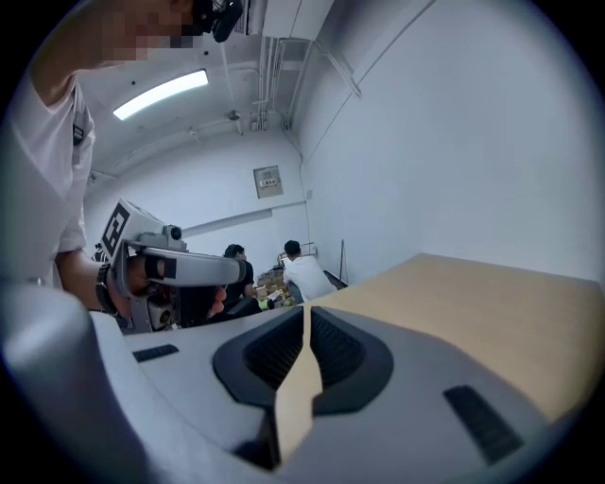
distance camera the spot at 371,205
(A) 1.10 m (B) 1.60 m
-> A
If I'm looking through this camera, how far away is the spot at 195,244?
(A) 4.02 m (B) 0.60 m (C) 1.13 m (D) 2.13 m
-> D
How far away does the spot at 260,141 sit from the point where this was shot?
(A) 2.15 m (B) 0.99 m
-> A
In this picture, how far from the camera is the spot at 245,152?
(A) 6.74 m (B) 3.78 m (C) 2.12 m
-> C
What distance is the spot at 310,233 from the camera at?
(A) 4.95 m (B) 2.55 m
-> B
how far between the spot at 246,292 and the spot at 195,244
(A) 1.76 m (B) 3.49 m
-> A
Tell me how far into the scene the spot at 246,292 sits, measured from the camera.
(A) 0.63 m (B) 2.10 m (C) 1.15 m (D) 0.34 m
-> C
